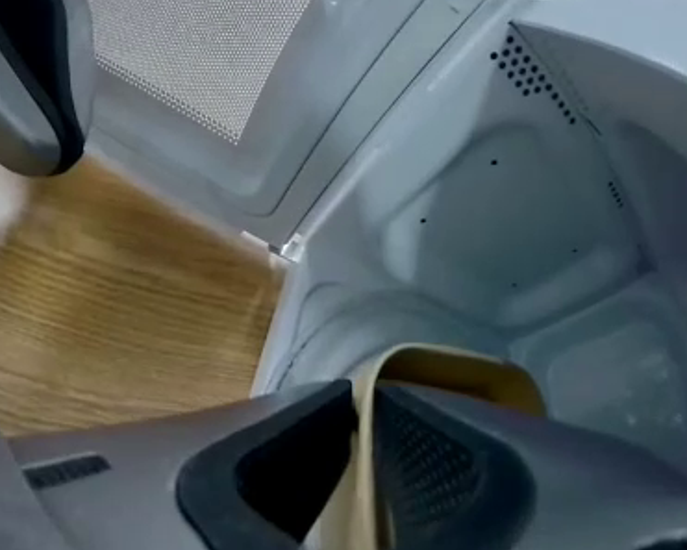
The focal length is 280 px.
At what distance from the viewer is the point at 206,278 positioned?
0.621 ft

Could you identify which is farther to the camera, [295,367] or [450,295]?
[450,295]

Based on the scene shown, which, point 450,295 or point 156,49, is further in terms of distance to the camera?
point 450,295

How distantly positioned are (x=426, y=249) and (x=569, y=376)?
0.646ft

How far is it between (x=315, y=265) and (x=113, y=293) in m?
0.13

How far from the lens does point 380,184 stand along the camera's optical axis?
155 millimetres

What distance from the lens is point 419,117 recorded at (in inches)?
4.73

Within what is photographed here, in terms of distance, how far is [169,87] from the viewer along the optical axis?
0.14m

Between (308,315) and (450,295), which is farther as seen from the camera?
(450,295)

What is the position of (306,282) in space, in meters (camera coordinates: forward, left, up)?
(0.175, 0.023, -0.005)

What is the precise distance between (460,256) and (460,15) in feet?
0.55

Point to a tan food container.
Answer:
(458, 376)

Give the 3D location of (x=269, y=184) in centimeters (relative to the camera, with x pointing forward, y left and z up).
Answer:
(17.4, 4.9, 5.9)

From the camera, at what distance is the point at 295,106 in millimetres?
134

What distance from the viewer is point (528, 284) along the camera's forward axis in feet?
0.75

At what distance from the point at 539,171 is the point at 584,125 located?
0.142ft

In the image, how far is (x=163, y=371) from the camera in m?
0.15

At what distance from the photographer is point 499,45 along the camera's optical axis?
0.270ft
